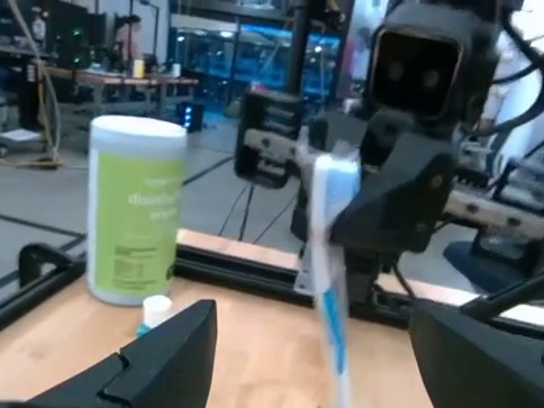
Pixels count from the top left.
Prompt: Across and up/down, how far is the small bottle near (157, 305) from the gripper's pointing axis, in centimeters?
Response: left by 11.0 cm, down by 12.2 cm

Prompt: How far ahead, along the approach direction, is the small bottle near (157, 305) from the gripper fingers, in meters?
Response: about 0.226 m

